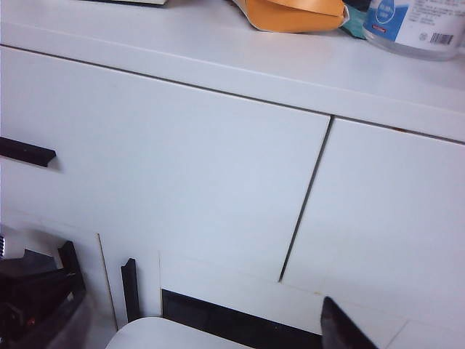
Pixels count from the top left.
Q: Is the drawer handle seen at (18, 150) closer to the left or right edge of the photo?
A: left
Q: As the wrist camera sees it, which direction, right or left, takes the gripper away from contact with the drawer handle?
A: right
